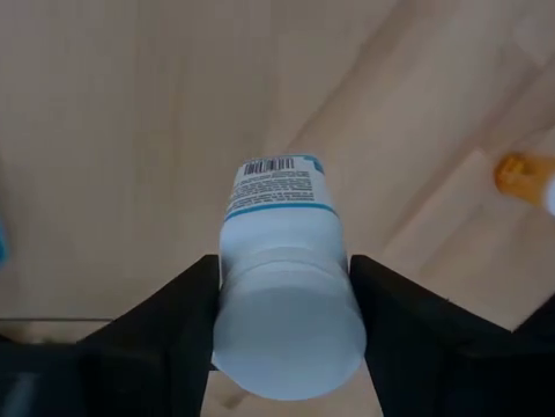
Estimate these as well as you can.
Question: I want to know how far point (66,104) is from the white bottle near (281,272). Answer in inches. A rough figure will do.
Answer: ~5 inches

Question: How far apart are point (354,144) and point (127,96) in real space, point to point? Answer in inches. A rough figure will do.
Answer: Close to 9 inches.

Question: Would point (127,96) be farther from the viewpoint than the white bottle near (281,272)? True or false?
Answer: True.

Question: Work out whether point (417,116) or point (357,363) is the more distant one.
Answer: Point (417,116) is deeper.

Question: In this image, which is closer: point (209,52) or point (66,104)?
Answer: Looks like point (66,104).

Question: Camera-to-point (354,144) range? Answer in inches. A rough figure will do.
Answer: Roughly 13 inches from the viewpoint.

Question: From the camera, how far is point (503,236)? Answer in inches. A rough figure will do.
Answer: Point (503,236) sits about 15 inches away.

